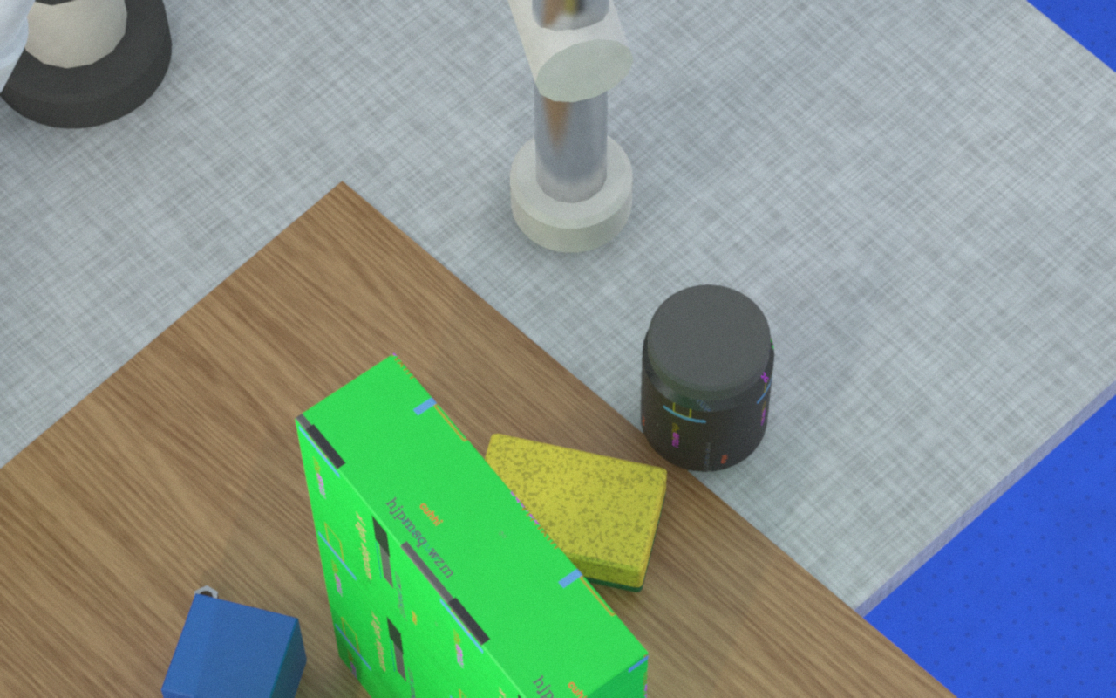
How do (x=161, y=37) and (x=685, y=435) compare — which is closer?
(x=685, y=435)

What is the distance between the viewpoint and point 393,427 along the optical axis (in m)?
1.374

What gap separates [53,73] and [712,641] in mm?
533

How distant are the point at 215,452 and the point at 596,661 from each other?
1.425 feet

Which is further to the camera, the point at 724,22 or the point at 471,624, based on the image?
the point at 724,22

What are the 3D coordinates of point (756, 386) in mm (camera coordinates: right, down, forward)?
(109, 20, 1610)

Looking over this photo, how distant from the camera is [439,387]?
1703 millimetres

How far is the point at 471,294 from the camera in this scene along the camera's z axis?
1.734m

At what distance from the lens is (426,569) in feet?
4.390

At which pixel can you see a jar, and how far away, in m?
(706,378), 1.593 m

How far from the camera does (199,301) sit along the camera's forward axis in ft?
5.688

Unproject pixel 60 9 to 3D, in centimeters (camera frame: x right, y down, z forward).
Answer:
(-29.3, -20.0, 172.6)

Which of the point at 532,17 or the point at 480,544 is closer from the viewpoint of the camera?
the point at 480,544

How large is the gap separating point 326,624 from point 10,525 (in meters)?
0.192

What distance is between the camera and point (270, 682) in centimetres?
155.0

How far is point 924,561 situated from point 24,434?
0.522 metres

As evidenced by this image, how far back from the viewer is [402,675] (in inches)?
59.21

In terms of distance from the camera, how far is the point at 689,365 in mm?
1597
